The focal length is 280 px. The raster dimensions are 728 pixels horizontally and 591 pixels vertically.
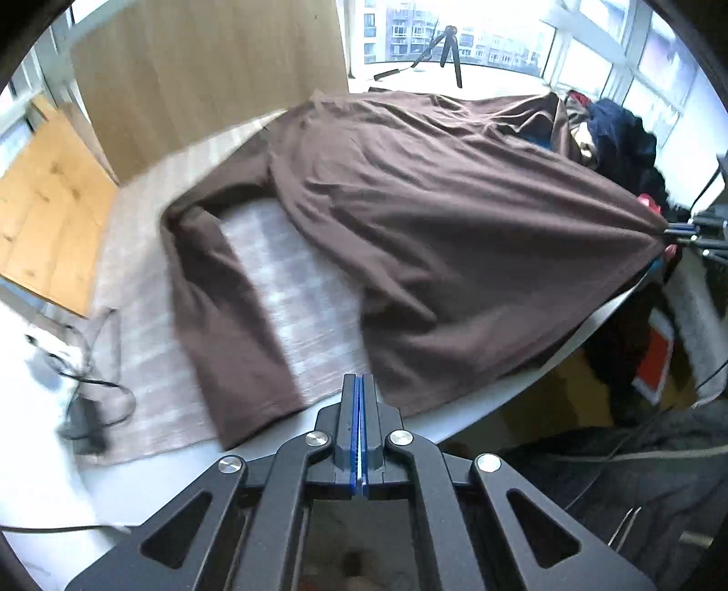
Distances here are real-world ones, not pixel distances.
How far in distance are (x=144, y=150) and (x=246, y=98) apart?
24.0 cm

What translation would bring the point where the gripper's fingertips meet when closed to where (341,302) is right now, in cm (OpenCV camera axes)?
(-1.7, -3.8, 12.0)

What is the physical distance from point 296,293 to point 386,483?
21.1 cm

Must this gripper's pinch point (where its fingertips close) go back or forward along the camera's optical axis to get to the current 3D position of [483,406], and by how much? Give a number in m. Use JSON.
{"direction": "forward", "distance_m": 0.084}

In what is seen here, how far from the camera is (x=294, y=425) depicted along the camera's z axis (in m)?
0.208

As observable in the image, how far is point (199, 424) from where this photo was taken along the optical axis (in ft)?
0.685

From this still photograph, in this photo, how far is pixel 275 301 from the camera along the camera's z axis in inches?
9.85

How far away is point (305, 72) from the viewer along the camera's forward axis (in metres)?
0.422

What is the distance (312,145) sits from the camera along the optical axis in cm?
33.1

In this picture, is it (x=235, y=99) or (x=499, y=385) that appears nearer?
(x=499, y=385)

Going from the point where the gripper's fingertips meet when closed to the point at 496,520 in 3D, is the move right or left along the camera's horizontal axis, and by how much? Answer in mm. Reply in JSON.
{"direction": "right", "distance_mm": 30}

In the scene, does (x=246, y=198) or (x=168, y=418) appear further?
(x=246, y=198)

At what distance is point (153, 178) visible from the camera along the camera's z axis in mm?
369

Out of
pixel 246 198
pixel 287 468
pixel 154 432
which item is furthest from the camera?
pixel 246 198

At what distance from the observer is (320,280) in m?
0.259

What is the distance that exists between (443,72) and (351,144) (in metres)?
0.517

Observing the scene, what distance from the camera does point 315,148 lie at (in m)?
0.326

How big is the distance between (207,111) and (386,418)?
0.615m

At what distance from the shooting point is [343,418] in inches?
3.34

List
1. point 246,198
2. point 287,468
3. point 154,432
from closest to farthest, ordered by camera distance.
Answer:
point 287,468, point 154,432, point 246,198

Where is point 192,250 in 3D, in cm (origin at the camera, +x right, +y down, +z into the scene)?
(-17.5, -5.8, 25.1)

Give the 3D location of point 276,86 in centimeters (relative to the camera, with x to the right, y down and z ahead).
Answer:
(-17.3, -45.0, 42.4)

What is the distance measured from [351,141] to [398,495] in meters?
0.381

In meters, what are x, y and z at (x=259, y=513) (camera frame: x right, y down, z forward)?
(-0.022, 0.044, 0.045)

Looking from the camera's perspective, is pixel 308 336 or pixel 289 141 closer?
pixel 308 336

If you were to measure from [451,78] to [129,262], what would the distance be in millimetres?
791

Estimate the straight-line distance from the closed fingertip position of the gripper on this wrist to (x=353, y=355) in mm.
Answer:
102
